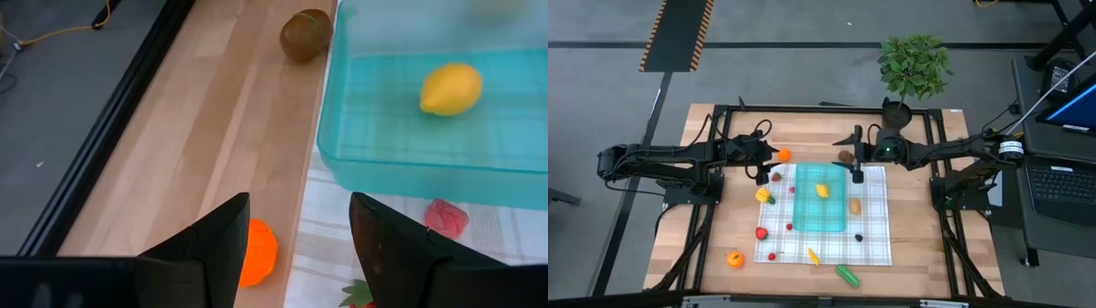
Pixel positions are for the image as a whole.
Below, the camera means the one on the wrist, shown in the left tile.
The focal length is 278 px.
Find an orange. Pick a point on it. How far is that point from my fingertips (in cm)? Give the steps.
Where the fingertips would meet: pixel (302, 205), depth ≈ 11.0 cm
Orange: pixel (258, 251), depth ≈ 20.3 cm
Ahead = object depth - fingertip depth = 20.3 - 11.0 = 9.3 cm
Right of the fingertips ≈ -2.3 cm
Down from the fingertips ≈ 5.1 cm
Distance = sqrt(ahead^2 + right^2 + down^2) = sqrt(9.3^2 + (-2.3)^2 + 5.1^2) = 10.9 cm
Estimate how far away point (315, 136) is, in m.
0.279
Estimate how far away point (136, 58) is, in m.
0.412
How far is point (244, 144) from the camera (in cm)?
29.5
